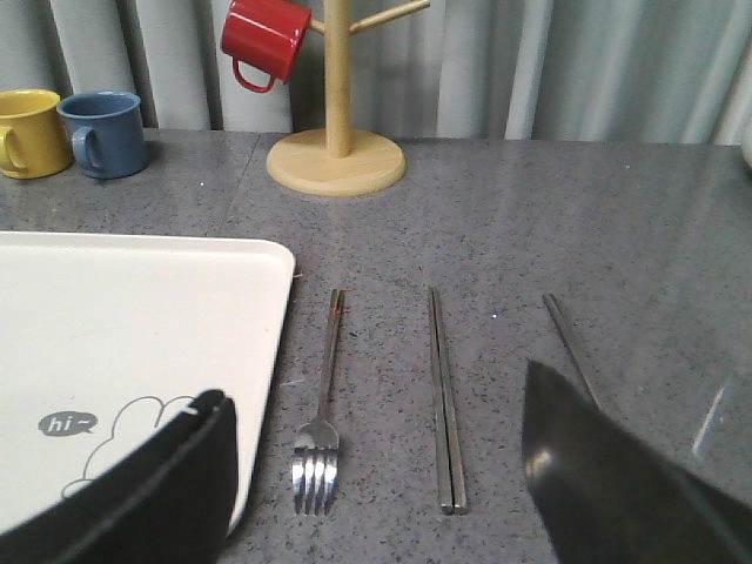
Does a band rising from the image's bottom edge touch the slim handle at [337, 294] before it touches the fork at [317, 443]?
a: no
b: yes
a

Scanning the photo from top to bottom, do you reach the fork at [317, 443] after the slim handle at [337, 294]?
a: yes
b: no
a

